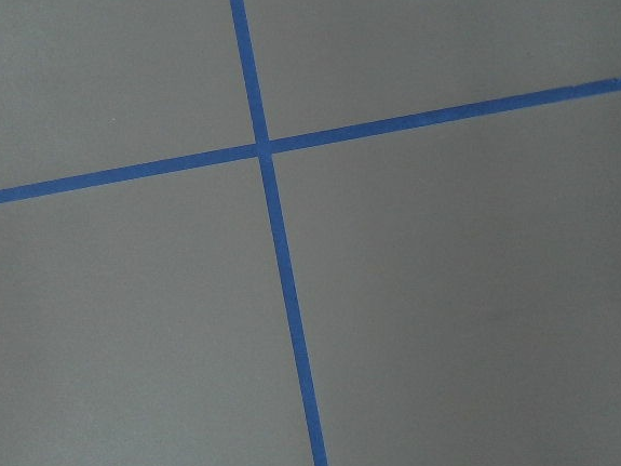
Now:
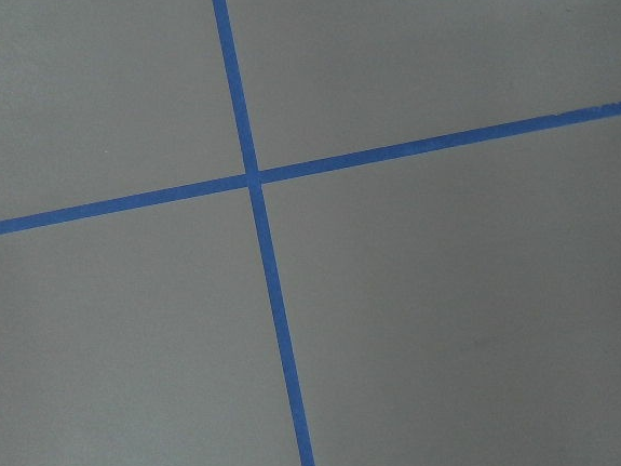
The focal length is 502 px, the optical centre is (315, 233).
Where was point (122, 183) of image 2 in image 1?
[130, 151]
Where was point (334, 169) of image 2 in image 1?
[346, 139]
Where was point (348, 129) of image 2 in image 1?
[361, 98]
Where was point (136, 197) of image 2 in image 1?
[144, 166]
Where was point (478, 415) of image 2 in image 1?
[489, 392]
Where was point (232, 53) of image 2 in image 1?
[243, 19]
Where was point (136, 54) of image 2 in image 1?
[145, 19]
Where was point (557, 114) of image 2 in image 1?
[575, 85]
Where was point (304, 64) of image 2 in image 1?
[316, 31]
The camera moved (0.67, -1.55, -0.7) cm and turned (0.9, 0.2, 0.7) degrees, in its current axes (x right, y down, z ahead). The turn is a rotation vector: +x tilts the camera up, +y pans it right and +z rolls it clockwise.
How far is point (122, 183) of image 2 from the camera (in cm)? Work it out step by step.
In image 1: (130, 151)
Lens distortion: small
Without the rotation = (130, 151) rotated by (-0.9, -0.2, -0.7) degrees = (128, 161)
Shift in y = 161 - 183 = -22 px
Pixels from centre = 161 - 233 = -72 px
Depth = (focal length · move down - pixels from centre · move ahead) / shift = (502 · (-1.55) - (-72) · (-0.7)) / (-22) = (-778.1 - 50.4) / (-22) = -828.5 / (-22) = 37.7 cm
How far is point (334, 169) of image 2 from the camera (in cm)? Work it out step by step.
In image 1: (346, 139)
Lens distortion: small
Without the rotation = (346, 139) rotated by (-0.9, -0.2, -0.7) degrees = (343, 147)
Shift in y = 147 - 169 = -22 px
Pixels from centre = 147 - 233 = -86 px
Depth = (focal length · move down - pixels from centre · move ahead) / shift = (502 · (-1.55) - (-86) · (-0.7)) / (-22) = (-778.1 - 60.2) / (-22) = -838.3 / (-22) = 38.1 cm
